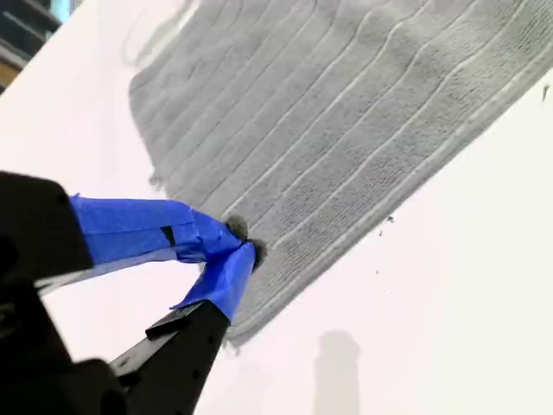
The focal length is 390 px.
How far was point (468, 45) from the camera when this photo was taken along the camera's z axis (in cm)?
19.4

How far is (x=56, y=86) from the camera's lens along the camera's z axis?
48.1 cm

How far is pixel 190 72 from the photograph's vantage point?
327 millimetres

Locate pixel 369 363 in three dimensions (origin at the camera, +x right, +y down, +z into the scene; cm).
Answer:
(4.2, 7.4, 18.5)

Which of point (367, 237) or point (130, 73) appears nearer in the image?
point (367, 237)

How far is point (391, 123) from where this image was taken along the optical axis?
0.686 ft

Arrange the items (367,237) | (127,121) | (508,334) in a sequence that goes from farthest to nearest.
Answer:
(127,121) → (367,237) → (508,334)

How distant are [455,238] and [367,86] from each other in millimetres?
101

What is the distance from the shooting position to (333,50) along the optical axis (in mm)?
248

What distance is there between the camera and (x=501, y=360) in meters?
0.15

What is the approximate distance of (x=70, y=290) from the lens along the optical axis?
0.34 m

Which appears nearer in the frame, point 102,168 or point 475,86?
point 475,86

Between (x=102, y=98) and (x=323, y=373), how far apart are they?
34.9 cm

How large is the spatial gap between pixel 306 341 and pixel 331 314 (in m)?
0.02

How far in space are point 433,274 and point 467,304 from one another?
1.8cm

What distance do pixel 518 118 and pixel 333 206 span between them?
9.5 centimetres

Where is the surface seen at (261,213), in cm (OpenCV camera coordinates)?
(-1.1, 0.4, 23.9)

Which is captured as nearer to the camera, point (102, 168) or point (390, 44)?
point (390, 44)

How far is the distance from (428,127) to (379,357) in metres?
0.11

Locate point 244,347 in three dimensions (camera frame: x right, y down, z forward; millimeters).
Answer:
(-20, 81, 225)

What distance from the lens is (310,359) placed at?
203 mm

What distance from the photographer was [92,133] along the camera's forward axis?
1.301ft

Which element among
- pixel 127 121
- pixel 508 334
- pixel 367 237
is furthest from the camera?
pixel 127 121
